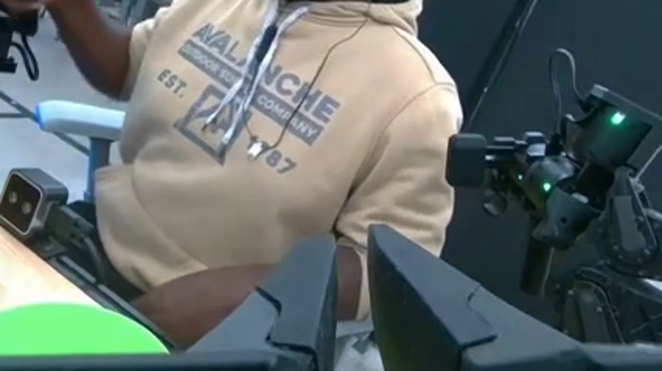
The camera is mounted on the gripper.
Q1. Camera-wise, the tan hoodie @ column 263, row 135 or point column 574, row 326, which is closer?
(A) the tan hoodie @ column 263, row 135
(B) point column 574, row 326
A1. B

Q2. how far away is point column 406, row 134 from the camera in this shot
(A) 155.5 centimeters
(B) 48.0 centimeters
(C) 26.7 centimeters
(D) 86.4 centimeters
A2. B

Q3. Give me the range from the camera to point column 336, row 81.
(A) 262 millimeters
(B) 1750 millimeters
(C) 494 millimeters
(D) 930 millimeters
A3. C

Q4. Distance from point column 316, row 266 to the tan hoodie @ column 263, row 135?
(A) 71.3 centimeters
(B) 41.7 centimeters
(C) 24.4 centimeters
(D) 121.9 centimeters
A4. B

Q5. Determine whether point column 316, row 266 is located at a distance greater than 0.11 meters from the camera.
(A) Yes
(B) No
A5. B

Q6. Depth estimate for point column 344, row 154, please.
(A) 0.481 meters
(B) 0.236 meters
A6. A

